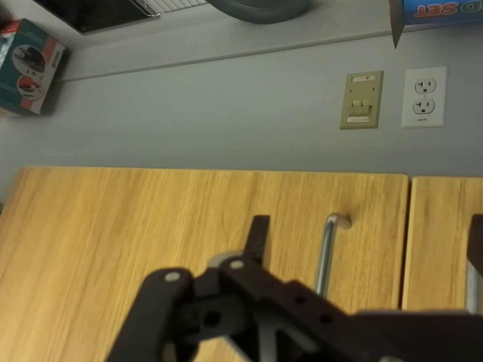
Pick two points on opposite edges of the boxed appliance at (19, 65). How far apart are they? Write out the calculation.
Real span ≈ 26.3 cm
Edges: (19, 20), (19, 115)
Span in pixels = 115 - 20 = 95 px
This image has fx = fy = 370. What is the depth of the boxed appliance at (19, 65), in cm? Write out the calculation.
Distance from the camera = focal length · real span / span in pixels = 370 · 26.3 / 95 = 102.4 cm
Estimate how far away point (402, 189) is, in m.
0.237
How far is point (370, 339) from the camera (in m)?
0.076
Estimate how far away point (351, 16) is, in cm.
75.3
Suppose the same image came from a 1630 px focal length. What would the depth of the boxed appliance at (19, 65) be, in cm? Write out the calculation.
Distance from the camera = focal length · real span / span in pixels = 1630 · 26.3 / 95 = 451.3 cm
